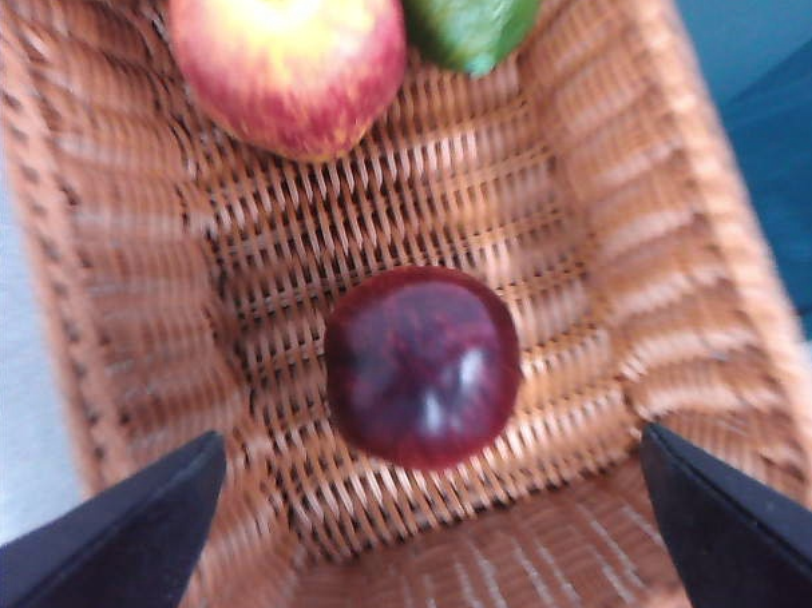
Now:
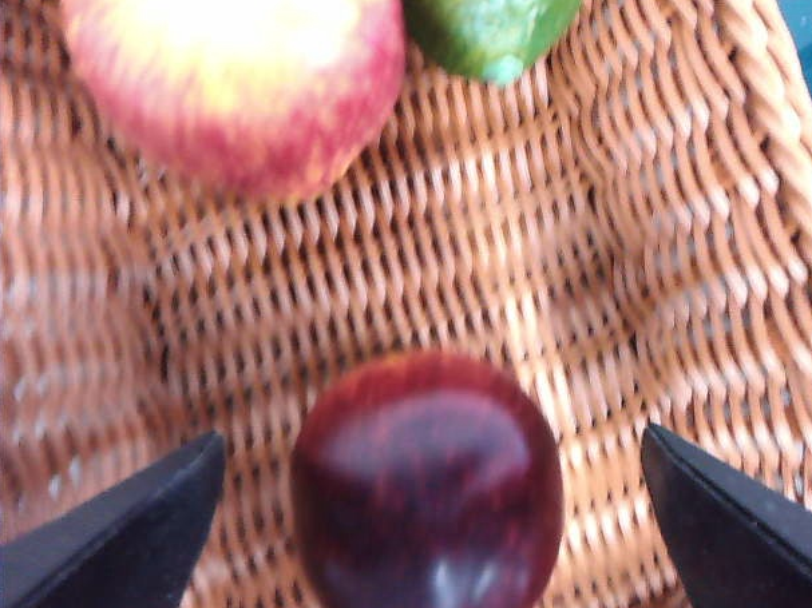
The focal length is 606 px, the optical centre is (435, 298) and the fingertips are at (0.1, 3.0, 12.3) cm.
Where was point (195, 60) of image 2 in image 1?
[267, 49]
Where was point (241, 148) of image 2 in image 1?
[293, 113]
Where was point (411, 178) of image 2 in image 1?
[411, 149]
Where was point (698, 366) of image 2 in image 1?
[631, 289]
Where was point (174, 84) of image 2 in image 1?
[251, 67]
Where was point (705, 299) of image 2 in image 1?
[634, 235]
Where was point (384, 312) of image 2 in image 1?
[390, 250]
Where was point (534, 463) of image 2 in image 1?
[496, 329]
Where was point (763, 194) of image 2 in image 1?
[670, 151]
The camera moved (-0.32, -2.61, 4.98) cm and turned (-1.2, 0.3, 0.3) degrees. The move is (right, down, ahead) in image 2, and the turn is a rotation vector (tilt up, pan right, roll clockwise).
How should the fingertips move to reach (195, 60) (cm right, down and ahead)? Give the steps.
Same point in image 1: (267, 49)
Lens distortion: small
Corrected for the turn = (267, 49) rotated by (1.2, -0.3, -0.3) degrees = (261, 35)
Shift in x = 261 - 195 = 66 px
Pixels from centre = 261 - 435 = -174 px
Depth = (focal length * move right - pixels from centre * move ahead) / shift = (606 * (-0.32) - (-174) * 4.98) / 66 = (-193.92 - (-866.52)) / 66 = 672.6 / 66 = 10.2 cm
Right of the camera = (x - centre x) * depth / focal length = (195 - 435) * 10.2 / 606 = -4.0 cm
Down from the camera = (y - centre y) * depth / focal length = (60 - 298) * 10.2 / 606 = -4.0 cm
Offset = (right, down, depth) - fingertips = (-4.0, -4.0, 10.2) - (0.1, 3.0, 12.3) = (-4.1, -7.0, -2.1) cm
Between the fingers? no
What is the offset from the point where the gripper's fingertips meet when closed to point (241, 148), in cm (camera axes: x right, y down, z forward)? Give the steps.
Same point in image 1: (293, 113)
Lens distortion: small
Corrected for the turn = (293, 113) rotated by (1.2, -0.3, -0.3) degrees = (288, 100)
Shift in y = 100 - 148 = -48 px
Pixels from centre = 100 - 298 = -198 px
Depth = (focal length * move down - pixels from centre * move ahead) / shift = (606 * (-2.61) - (-198) * 4.98) / (-48) = (-1581.66 - (-986.04)) / (-48) = -595.62 / (-48) = 12.4 cm
Right of the camera = (x - centre x) * depth / focal length = (241 - 435) * 12.4 / 606 = -4.0 cm
Down from the camera = (y - centre y) * depth / focal length = (148 - 298) * 12.4 / 606 = -3.1 cm
Offset = (right, down, depth) - fingertips = (-4.0, -3.1, 12.4) - (0.1, 3.0, 12.3) = (-4.1, -6.1, 0.1) cm
Between the fingers? no
